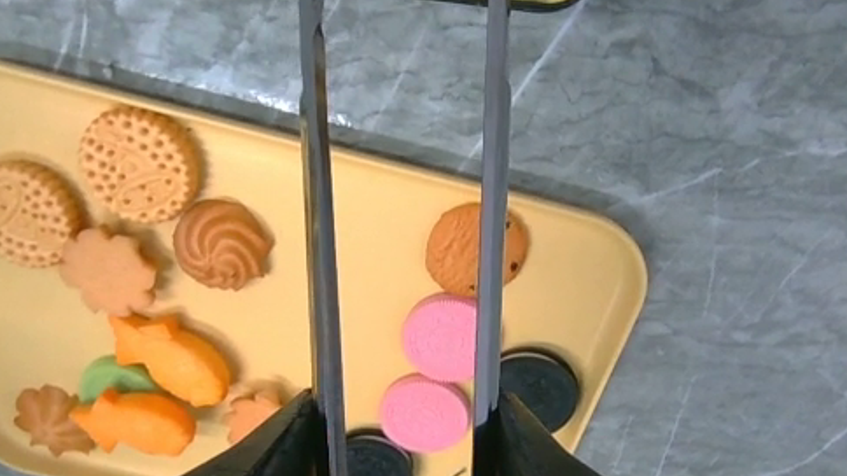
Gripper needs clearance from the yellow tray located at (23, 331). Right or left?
Right
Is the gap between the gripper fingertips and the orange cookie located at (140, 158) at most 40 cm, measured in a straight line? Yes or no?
Yes
